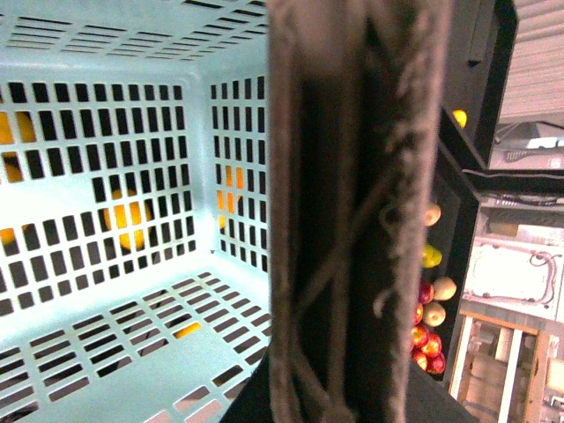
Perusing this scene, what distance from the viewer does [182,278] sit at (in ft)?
1.152

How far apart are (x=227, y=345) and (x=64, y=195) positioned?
0.173 m

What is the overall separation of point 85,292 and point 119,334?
5.2cm

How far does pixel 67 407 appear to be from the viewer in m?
0.220

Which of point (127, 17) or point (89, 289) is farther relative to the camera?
point (89, 289)

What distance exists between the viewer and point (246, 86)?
0.926 feet

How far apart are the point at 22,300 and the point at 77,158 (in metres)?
0.118

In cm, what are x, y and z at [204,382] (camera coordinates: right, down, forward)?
(-5.3, 11.6, 24.5)

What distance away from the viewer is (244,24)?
203mm

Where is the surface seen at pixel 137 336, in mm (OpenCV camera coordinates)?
(-116, 96, 280)

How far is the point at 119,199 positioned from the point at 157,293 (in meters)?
0.099

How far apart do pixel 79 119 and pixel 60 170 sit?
0.042 metres

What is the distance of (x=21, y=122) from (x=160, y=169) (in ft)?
0.363

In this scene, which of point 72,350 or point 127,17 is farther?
point 72,350

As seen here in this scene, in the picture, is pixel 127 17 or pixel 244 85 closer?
pixel 127 17

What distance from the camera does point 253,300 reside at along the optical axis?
0.322 metres

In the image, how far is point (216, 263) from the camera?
0.368 meters

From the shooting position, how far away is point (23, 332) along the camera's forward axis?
27.0 cm

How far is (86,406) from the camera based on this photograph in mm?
222

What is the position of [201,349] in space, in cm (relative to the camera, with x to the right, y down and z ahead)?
(-6.2, 10.3, 27.1)

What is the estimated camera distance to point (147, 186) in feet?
1.041
